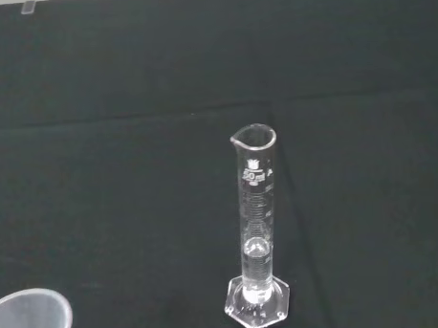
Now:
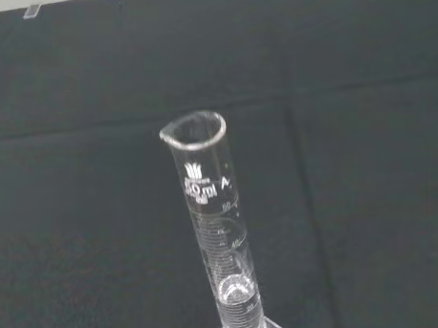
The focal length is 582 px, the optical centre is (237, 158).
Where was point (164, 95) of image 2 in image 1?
[162, 95]
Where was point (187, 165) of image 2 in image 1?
[250, 160]
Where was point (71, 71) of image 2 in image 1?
[75, 68]
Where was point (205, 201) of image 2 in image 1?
[256, 184]
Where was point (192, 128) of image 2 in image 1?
[251, 135]
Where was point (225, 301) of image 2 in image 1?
[249, 255]
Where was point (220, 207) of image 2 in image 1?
[264, 189]
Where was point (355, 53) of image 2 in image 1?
[318, 68]
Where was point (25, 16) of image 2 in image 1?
[22, 12]
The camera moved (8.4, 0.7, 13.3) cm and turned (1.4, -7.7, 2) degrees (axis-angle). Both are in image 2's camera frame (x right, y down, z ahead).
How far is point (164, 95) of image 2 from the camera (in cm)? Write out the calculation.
Same point in image 1: (162, 95)
Lens distortion: small
Corrected for the turn = (162, 95) rotated by (-1.4, 7.7, -2) degrees = (239, 111)
Shift in x = 239 - 164 = 75 px
Pixels from centre = 239 - 237 = 2 px
Depth = (focal length * move right - pixels from centre * move ahead) / shift = (582 * 8.4 - 2 * 13.3) / 75 = (4888.8 - 26.6) / 75 = 4862.2 / 75 = 64.8 cm
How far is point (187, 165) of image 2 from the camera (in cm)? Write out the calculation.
Same point in image 1: (250, 160)
Lens distortion: small
Corrected for the turn = (250, 160) rotated by (-1.4, 7.7, -2) degrees = (329, 173)
Shift in x = 329 - 187 = 142 px
Pixels from centre = 329 - 237 = 92 px
Depth = (focal length * move right - pixels from centre * move ahead) / shift = (582 * 8.4 - 92 * 13.3) / 142 = (4888.8 - 1223.6) / 142 = 3665.2 / 142 = 25.8 cm
